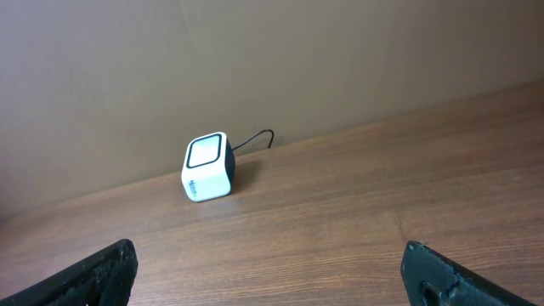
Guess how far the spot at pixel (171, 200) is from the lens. I'd estimate 57.6 cm.
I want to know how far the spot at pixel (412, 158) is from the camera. I'd estimate 43.8 cm.
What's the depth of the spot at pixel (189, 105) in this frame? Maybe 63.6 cm.
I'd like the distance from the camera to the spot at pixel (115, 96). Estimated at 63.9 cm.
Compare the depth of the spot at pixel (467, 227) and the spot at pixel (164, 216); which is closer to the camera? I'd say the spot at pixel (467, 227).
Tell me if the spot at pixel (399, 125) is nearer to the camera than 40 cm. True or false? False
